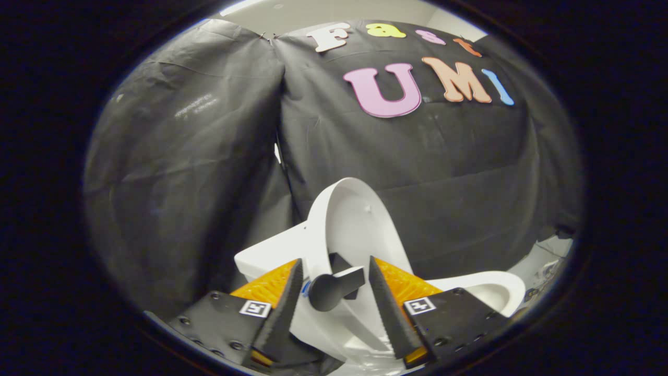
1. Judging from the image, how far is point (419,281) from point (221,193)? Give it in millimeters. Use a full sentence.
From point (419,281) to point (221,193) it is 443 mm.
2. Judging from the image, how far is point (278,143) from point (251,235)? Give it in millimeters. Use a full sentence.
From point (278,143) to point (251,235) it is 405 mm.
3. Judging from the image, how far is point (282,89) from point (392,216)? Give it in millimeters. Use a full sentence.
From point (282,89) to point (392,216) it is 782 mm.
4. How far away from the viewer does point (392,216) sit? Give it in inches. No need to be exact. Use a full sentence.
From the lens, point (392,216) is about 24 in away.
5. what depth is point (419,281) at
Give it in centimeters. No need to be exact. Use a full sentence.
The camera is separated from point (419,281) by 9 cm.
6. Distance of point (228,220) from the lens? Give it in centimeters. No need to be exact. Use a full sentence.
The z-distance from the camera to point (228,220) is 37 cm.
